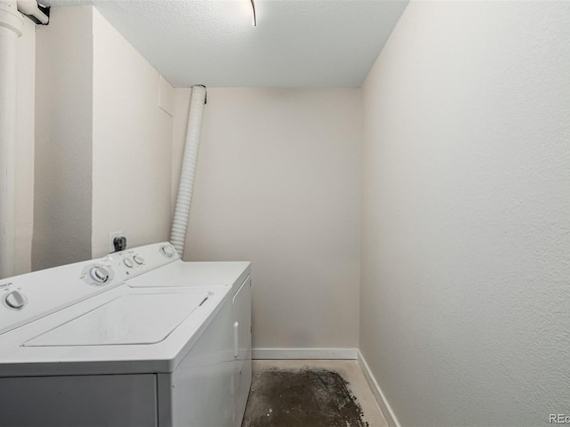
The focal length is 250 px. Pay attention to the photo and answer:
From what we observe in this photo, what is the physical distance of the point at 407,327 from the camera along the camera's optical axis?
1.30m

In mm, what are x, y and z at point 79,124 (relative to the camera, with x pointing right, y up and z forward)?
(-1104, 481, 1378)

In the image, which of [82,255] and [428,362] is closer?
[428,362]

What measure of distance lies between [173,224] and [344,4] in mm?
1937

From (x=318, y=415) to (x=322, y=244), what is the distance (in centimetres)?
121

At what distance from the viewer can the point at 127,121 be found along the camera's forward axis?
166 centimetres

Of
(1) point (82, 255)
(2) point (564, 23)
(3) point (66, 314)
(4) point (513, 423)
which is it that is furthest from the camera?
(1) point (82, 255)

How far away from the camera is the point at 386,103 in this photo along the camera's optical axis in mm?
1610

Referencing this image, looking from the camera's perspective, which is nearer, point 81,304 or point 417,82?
point 81,304

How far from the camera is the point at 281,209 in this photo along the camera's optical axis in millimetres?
2229

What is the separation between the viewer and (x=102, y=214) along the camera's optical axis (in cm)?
145

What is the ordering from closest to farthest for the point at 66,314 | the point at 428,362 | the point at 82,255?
the point at 66,314, the point at 428,362, the point at 82,255

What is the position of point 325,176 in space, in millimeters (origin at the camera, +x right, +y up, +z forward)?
(372, 331, 2220)

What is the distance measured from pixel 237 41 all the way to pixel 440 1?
1.16 meters

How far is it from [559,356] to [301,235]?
1.75m

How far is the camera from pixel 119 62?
159cm

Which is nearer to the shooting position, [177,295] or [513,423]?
[513,423]

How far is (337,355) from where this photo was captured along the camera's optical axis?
86.3 inches

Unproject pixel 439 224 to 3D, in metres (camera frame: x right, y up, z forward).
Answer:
(0.65, -0.04, 1.02)

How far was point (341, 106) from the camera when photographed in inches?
87.3

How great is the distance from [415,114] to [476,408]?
48.4 inches

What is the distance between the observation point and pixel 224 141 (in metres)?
2.25

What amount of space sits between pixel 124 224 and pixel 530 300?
6.45 ft
